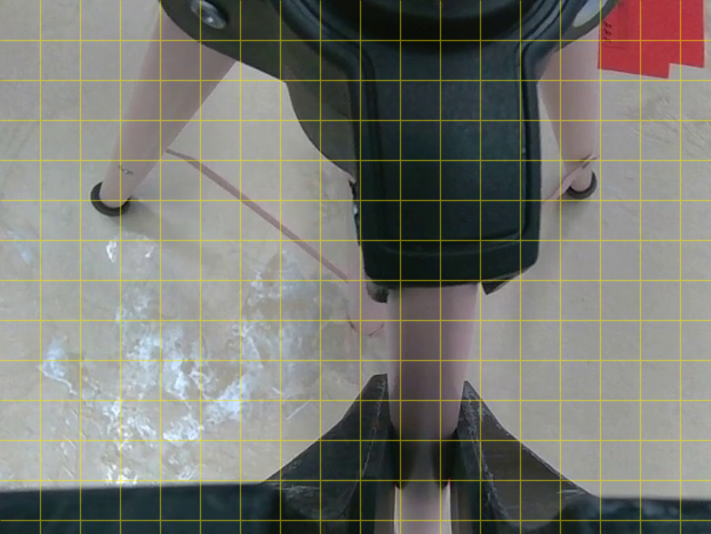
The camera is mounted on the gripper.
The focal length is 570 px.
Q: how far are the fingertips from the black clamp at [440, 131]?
8.8 centimetres.
